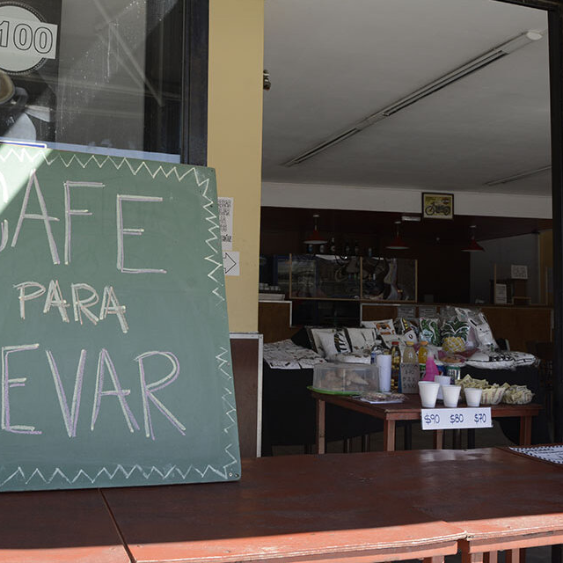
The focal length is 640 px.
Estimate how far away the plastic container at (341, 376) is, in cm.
357.8
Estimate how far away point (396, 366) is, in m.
3.697
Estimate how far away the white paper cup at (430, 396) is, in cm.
311.9
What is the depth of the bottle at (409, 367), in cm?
355.7
